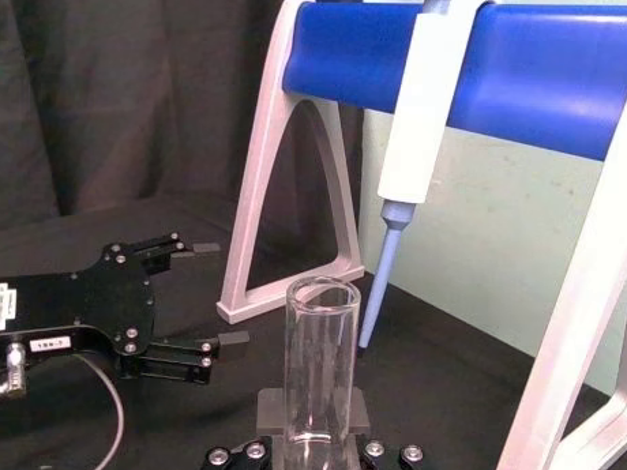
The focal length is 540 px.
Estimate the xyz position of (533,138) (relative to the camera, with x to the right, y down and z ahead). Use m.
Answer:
(0.111, -0.049, 0.281)

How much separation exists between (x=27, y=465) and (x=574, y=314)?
1.092 feet

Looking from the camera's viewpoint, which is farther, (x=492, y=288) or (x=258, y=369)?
(x=492, y=288)

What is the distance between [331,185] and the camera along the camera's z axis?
20.89 inches

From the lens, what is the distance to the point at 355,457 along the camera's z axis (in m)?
0.140

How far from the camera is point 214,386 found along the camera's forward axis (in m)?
0.410

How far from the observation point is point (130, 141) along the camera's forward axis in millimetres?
714

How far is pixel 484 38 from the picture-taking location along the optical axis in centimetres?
29.9

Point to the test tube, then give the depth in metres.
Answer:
[320, 367], 0.134 metres

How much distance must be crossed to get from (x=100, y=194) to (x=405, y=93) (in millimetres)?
544

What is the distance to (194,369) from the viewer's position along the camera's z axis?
301 millimetres

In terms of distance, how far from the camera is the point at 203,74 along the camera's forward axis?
0.739m

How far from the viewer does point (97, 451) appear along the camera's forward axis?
0.343 metres

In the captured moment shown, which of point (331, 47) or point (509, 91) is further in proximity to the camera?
point (331, 47)

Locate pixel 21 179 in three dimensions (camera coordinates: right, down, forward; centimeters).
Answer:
(-36.3, -7.0, 63.7)

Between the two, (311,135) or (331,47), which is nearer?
(331,47)

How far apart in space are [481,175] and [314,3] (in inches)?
18.68

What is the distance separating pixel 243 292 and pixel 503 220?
0.466m
